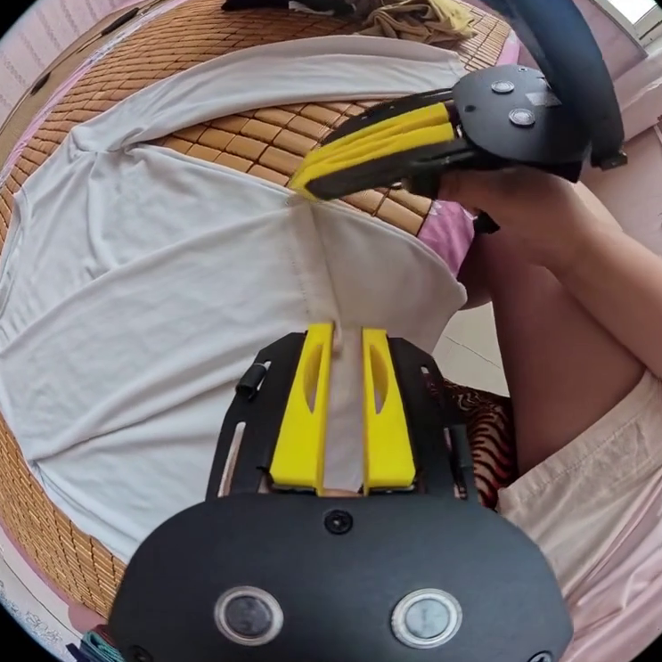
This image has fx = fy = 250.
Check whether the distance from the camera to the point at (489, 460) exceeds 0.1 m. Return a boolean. true
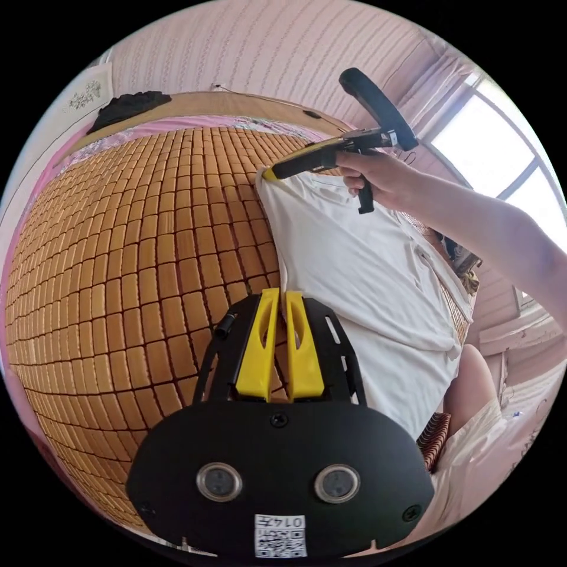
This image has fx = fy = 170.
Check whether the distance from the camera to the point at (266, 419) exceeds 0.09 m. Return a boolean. false
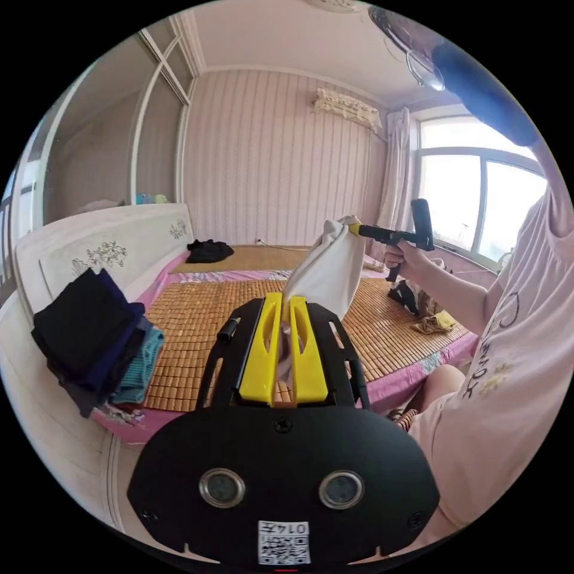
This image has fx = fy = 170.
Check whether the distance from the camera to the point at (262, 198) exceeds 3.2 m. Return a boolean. false
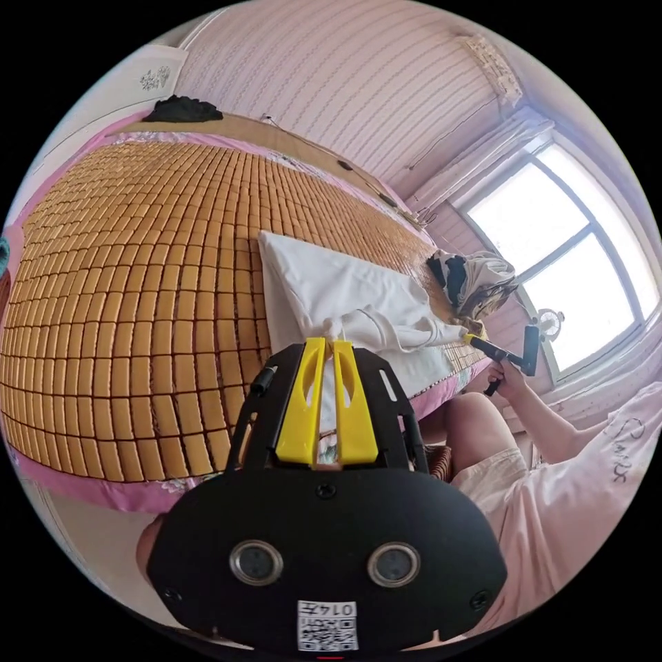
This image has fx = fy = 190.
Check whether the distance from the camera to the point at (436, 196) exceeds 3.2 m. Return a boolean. false
